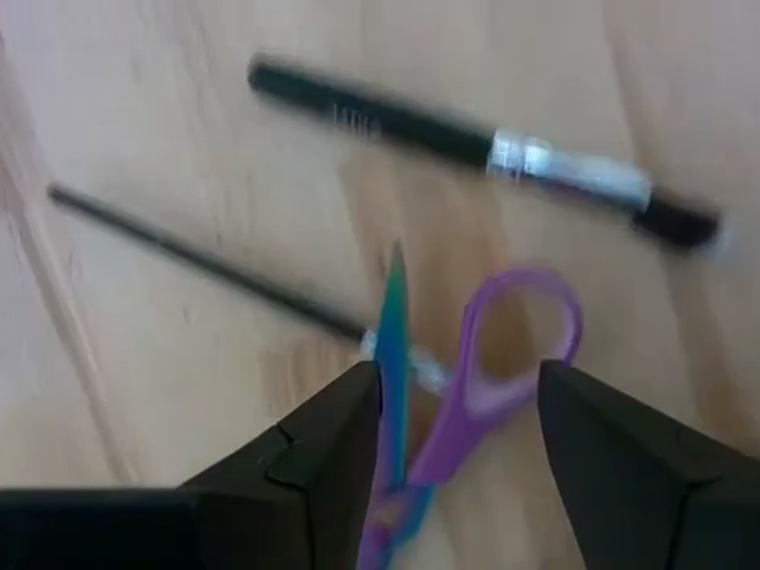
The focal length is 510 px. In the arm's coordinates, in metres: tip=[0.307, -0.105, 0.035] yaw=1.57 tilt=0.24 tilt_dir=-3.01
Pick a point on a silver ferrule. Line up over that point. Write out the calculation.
Silver ferrule: pixel (569, 170)
Spot straight below the gripper: (454, 341)
Gap right in the picture: about 0.031 m
Gap up in the picture: about 0.048 m
Picture right, in the arm's axes = (cos(yaw), sin(yaw)) = (cos(1.57), sin(1.57)) = (0.001, 1.000)
Picture up, in the arm's axes = (-sin(yaw), cos(yaw)) = (-1.000, 0.001)
Move = gap right * picture right + gap up * picture up = 0.031 * (0.001, 1.000) + 0.048 * (-1.000, 0.001) = (-0.048, 0.031) m
New position = tip + move = (0.307, -0.105) + (-0.048, 0.031) = (0.259, -0.074) m
Length of the move = sqrt((-0.048)^2 + 0.031^2) = 0.057 m
Lined up already (within 0.02 m)? 0.057 >= 0.02, so no
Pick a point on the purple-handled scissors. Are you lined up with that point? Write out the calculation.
Purple-handled scissors: pixel (493, 357)
Spot straight below the gripper: (454, 341)
Gap right in the picture: about 0.011 m
Gap up in the picture: about -0.006 m
Picture right, in the arm's axes = (cos(yaw), sin(yaw)) = (cos(1.57), sin(1.57)) = (0.001, 1.000)
Picture up, in the arm's axes = (-sin(yaw), cos(yaw)) = (-1.000, 0.001)
Move = gap right * picture right + gap up * picture up = 0.011 * (0.001, 1.000) + (-0.006) * (-1.000, 0.001) = (0.006, 0.011) m
New position = tip + move = (0.307, -0.105) + (0.006, 0.011) = (0.313, -0.094) m
Length of the move = sqrt(0.006^2 + 0.011^2) = 0.013 m
Lined up (within 0.02 m)? 0.013 < 0.02, so yes
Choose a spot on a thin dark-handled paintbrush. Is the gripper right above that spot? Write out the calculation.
Thin dark-handled paintbrush: pixel (205, 260)
Spot straight below the gripper: (454, 341)
Gap right in the picture: about -0.074 m
Gap up in the picture: about 0.023 m
Picture right, in the arm's axes = (cos(yaw), sin(yaw)) = (cos(1.57), sin(1.57)) = (0.001, 1.000)
Picture up, in the arm's axes = (-sin(yaw), cos(yaw)) = (-1.000, 0.001)
Move = gap right * picture right + gap up * picture up = -0.074 * (0.001, 1.000) + 0.023 * (-1.000, 0.001) = (-0.023, -0.074) m
New position = tip + move = (0.307, -0.105) + (-0.023, -0.074) = (0.284, -0.179) m
Length of the move = sqrt((-0.023)^2 + (-0.074)^2) = 0.077 m
Lined up (within 0.02 m)? 0.077 >= 0.02, so no
